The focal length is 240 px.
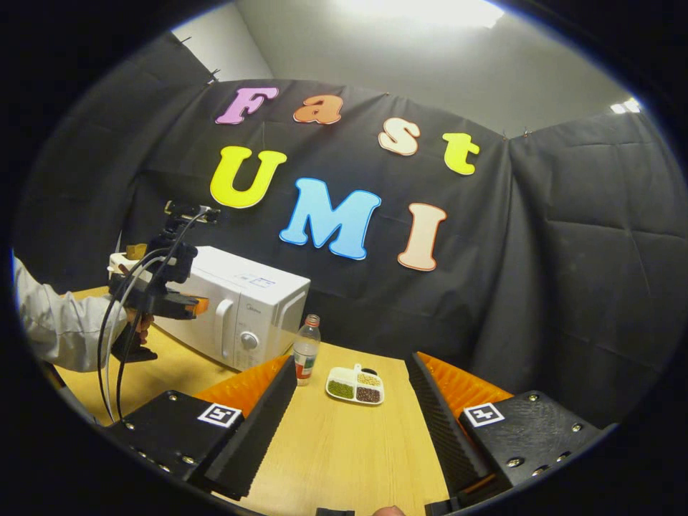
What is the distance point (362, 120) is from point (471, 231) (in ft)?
2.345

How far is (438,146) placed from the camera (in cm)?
82.3

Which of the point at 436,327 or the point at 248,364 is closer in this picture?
the point at 248,364

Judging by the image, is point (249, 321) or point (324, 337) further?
point (324, 337)

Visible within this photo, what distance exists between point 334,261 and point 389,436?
0.675m

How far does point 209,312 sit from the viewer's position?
1.457ft

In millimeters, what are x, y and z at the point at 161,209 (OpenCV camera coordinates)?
(-925, -282, 871)

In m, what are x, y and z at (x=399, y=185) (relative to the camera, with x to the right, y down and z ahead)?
(0.215, -0.323, 0.840)

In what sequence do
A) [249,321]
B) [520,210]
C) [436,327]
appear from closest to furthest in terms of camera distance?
[249,321] → [520,210] → [436,327]

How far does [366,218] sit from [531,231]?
0.604 m

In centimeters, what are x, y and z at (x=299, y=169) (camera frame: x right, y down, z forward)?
(-18.1, -40.8, 86.2)

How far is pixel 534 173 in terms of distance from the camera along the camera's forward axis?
549 mm

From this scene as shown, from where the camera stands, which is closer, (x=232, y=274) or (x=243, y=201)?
(x=232, y=274)

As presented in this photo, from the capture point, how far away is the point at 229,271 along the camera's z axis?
1.791 ft

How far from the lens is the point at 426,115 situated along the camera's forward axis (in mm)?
828

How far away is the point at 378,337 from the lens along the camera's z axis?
0.842 meters

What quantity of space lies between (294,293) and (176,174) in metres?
0.989

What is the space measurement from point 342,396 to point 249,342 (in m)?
0.280

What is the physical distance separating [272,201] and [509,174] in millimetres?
988

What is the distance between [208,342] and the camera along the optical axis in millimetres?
462

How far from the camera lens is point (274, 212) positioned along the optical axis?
34.22 inches

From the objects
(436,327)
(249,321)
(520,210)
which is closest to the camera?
(249,321)

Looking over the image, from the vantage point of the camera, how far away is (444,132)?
2.683 ft
